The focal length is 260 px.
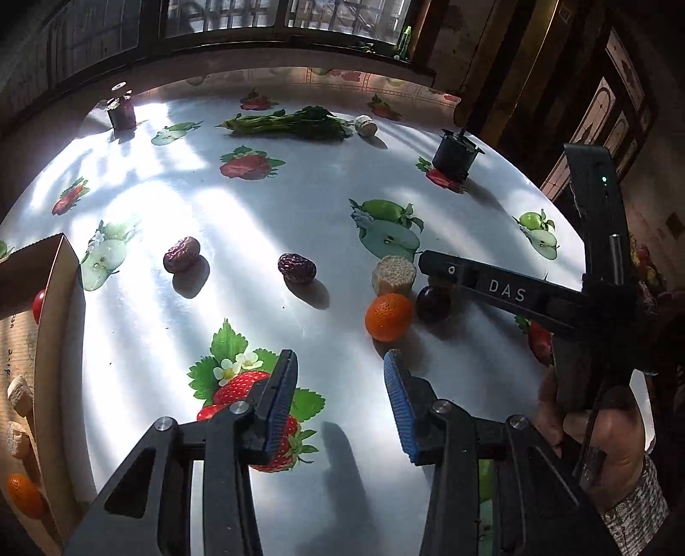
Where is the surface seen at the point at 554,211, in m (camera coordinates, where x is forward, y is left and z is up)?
(0.310, -0.346, 0.123)

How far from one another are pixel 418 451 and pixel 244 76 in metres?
0.62

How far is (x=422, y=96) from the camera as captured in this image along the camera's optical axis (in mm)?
470

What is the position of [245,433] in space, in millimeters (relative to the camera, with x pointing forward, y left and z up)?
(70, 30, -46)

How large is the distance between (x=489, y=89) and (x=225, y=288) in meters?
1.50

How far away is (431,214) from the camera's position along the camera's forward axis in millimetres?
271

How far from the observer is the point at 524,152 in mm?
1031

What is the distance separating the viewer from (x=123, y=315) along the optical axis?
5.46 inches

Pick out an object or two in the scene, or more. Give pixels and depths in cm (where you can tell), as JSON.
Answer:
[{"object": "table", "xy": [299, 205], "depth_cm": 23.4}, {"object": "pale round chunk", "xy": [394, 276], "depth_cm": 17.9}, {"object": "cardboard box", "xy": [59, 334]}, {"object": "dark plum", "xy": [433, 303], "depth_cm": 17.8}]

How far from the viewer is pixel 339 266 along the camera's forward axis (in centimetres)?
20.1

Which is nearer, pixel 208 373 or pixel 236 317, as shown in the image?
pixel 208 373

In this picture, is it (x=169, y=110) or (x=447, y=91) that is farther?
(x=447, y=91)

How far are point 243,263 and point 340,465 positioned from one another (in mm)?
150

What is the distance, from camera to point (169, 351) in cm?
13.6

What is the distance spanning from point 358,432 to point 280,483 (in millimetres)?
54

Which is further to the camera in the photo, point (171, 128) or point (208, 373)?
point (171, 128)

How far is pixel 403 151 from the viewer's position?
36.2 cm

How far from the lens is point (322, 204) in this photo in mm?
241
